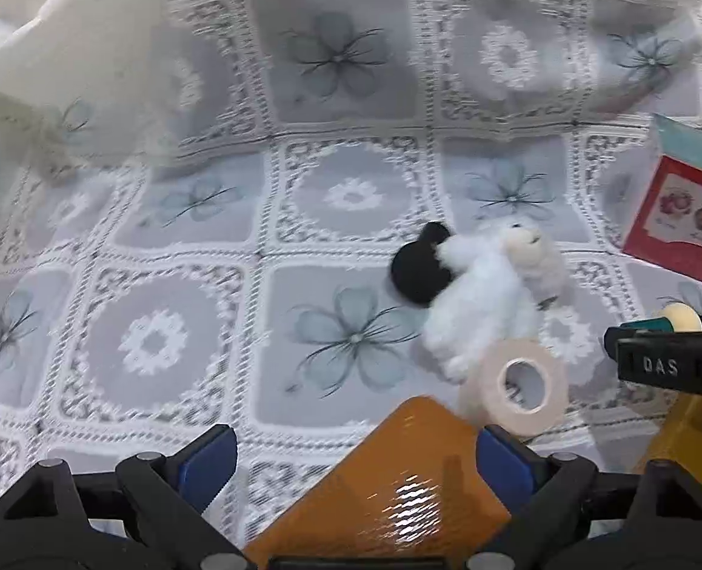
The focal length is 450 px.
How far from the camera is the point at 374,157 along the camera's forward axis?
0.353 metres

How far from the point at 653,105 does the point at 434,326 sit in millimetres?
279

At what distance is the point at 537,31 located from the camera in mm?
271

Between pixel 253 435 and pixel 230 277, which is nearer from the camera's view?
pixel 253 435

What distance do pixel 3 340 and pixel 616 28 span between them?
498 mm

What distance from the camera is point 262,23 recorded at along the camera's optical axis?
0.268 m

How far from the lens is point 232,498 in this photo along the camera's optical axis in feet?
0.621

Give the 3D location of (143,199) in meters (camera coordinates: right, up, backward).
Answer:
(-0.169, 0.073, -0.338)

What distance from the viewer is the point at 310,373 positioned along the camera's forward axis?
23.9cm

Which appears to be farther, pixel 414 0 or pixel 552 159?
pixel 552 159

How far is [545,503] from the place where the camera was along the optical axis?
0.073 meters

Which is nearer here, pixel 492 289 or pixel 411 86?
pixel 492 289

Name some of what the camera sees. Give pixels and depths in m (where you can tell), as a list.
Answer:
- white plush sheep (495,289): 0.227 m
- beige tape roll (522,386): 0.205 m
- orange case (404,507): 0.170 m
- mushroom (674,319)

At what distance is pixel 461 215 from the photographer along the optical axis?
1.055ft

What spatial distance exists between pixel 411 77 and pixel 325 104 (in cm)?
6.7

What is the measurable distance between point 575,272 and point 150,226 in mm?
309

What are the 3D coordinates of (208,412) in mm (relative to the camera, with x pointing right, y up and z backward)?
(-75, -66, -221)

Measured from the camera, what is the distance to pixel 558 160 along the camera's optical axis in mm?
337
